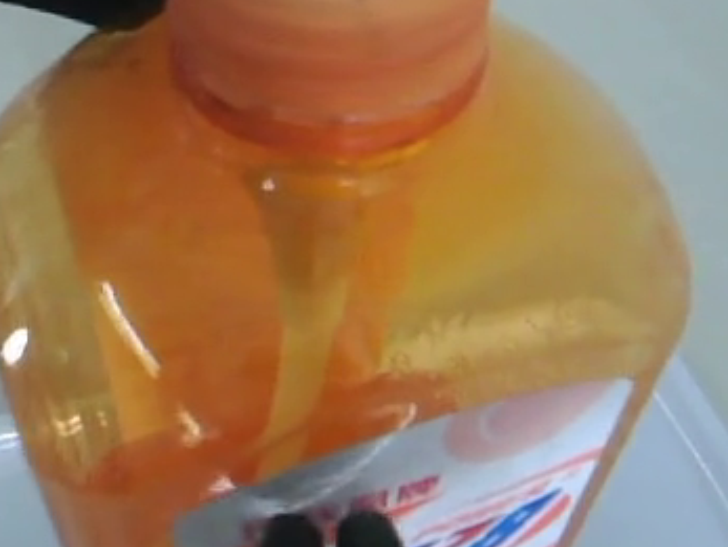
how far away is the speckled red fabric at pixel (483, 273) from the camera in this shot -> no speckled red fabric in view
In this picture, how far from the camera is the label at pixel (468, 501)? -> 135 mm
